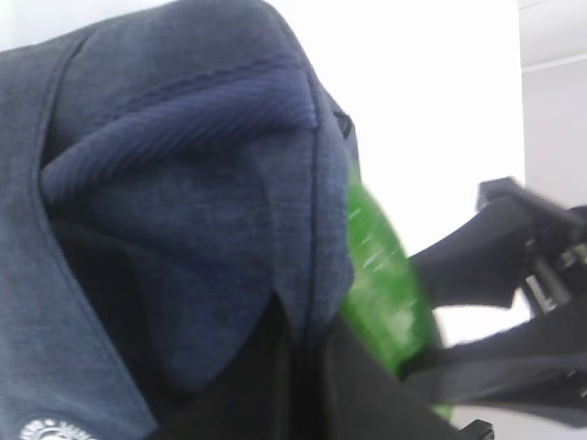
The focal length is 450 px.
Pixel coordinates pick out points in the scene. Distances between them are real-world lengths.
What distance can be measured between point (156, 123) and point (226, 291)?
42 millimetres

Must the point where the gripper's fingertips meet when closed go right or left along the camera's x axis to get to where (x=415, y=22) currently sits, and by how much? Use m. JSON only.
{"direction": "right", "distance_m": 0.162}

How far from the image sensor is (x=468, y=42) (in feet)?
2.301

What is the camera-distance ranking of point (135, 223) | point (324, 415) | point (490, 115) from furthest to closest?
point (490, 115), point (135, 223), point (324, 415)

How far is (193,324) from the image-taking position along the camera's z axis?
0.112 metres

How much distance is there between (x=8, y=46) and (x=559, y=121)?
1.035 m

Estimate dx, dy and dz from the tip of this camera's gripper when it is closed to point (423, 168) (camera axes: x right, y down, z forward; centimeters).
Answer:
(17.6, -8.2, 50.0)

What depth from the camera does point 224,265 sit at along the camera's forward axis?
0.106m

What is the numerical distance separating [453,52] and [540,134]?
447 millimetres

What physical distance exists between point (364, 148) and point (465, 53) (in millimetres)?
283

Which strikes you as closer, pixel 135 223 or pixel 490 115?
pixel 135 223

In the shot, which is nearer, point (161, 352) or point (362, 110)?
point (161, 352)

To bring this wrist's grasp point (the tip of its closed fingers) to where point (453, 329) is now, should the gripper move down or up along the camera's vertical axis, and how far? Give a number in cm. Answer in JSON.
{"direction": "down", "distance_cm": 14.8}

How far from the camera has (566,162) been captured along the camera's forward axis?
0.947 metres

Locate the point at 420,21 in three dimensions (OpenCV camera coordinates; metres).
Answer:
(0.174, -0.251, 0.622)

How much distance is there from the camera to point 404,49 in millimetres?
599

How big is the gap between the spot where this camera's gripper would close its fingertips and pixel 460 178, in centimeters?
61.7

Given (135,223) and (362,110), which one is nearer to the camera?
(135,223)

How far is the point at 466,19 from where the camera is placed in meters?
0.699

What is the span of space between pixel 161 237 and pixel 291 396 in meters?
0.048

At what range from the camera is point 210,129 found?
0.316 feet

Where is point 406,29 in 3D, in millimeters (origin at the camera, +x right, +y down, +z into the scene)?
(150, -232, 602)

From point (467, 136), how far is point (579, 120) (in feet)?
1.484

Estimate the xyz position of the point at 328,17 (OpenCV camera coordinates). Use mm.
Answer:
(40, -211, 511)

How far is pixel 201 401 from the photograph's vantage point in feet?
0.232

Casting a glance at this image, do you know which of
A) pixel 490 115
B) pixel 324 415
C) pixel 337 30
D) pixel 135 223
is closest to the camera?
pixel 324 415

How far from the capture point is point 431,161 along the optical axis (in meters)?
0.633
